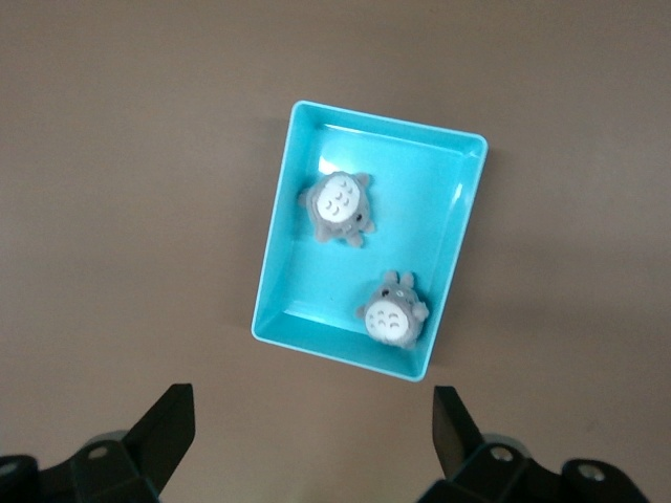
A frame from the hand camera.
[request] Can you tell how far point (586, 483) is from the camera? Use a full sentence.
[reply] Point (586, 483) has a depth from the camera of 0.092 metres.
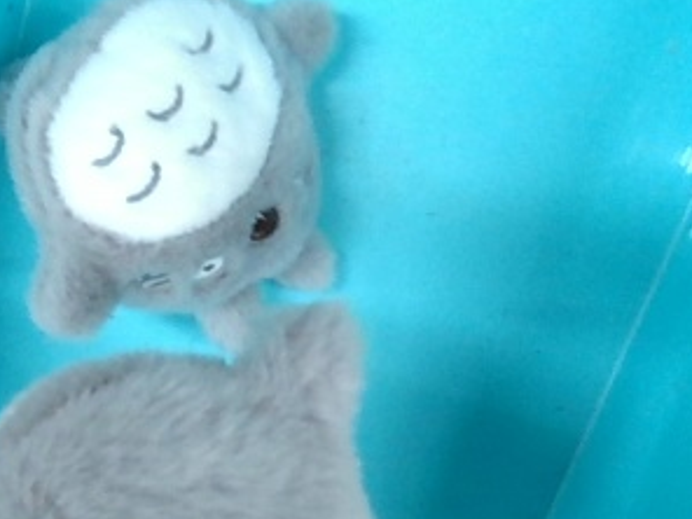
[request] Can you tell how far point (43, 19) is from the camera? Use a full sentence.
[reply] Point (43, 19) has a depth from the camera of 0.292 metres.
